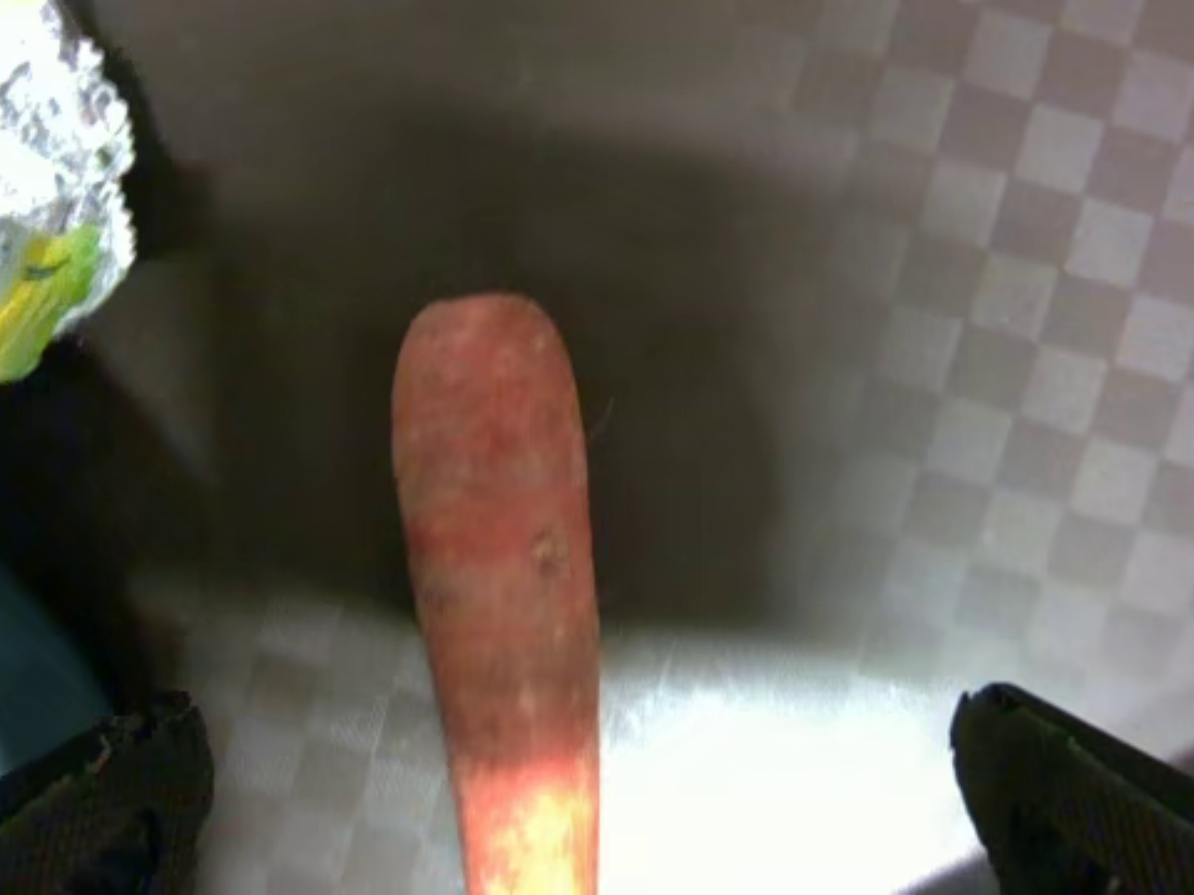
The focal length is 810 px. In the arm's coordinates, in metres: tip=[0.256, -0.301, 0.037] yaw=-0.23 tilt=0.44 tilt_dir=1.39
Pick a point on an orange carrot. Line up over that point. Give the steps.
Orange carrot: at (488, 448)
Spot straight below the gripper: (573, 673)
Gap right in the picture ≈ -0.012 m
Gap up in the picture ≈ 0.034 m
Picture right, in the arm's axes = (cos(yaw), sin(yaw)) = (cos(-0.23), sin(-0.23)) = (0.974, -0.228)
Picture up, in the arm's axes = (-sin(yaw), cos(yaw)) = (0.228, 0.974)
Move = gap right × picture right + gap up × picture up = -0.012 × (0.974, -0.228) + 0.034 × (0.228, 0.974) = (-0.004, 0.036) m
Target = tip + move = (0.256, -0.301) + (-0.004, 0.036) = (0.252, -0.265) m
Distance to move = √((-0.004)² + 0.036²) = 0.036 m
Lined up to begin with (within 0.02 m)? 0.036 ≥ 0.02, so no
